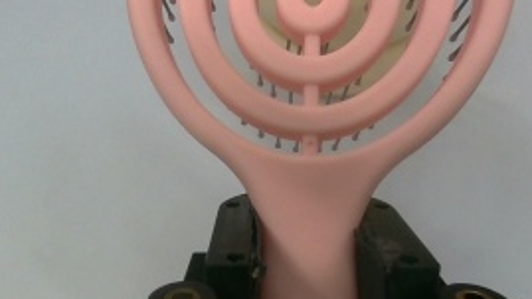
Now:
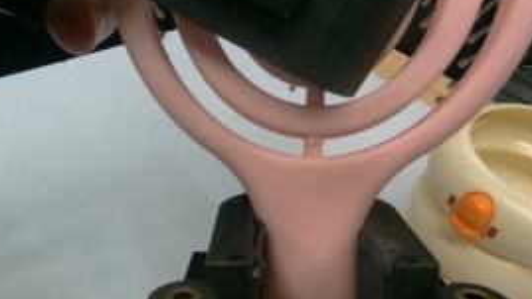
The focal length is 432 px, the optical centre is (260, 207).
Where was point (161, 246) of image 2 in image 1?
[1, 80]
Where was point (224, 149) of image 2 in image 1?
moved
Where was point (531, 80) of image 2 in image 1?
out of view
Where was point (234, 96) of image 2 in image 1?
moved
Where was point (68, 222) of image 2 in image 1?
out of view
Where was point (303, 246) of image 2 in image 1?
moved
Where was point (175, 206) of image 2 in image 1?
[12, 38]
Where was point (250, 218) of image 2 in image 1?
on the gripper
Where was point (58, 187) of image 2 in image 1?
out of view
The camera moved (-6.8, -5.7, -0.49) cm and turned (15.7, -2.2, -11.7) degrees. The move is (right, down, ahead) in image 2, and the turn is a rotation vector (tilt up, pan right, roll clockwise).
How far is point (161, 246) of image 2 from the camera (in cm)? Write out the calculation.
In image 1: (1, 80)
Lens distortion: small
Corrected for the turn = (1, 80) rotated by (-15.7, 2.2, 11.7) degrees = (53, 158)
Parallax in x = 53 - 161 = -108 px
Pixels from centre = 53 - 260 = -207 px
Depth = (focal length · move right - pixels from centre · move ahead) / parallax = (432 · (-6.8) - (-207) · (-0.49)) / (-108) = (-2937.6 - 101.43) / (-108) = -3039.03 / (-108) = 28.1 cm
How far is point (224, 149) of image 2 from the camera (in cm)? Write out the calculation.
In image 1: it moved, so can't triangulate
Estimated depth ≈ 7.7 cm
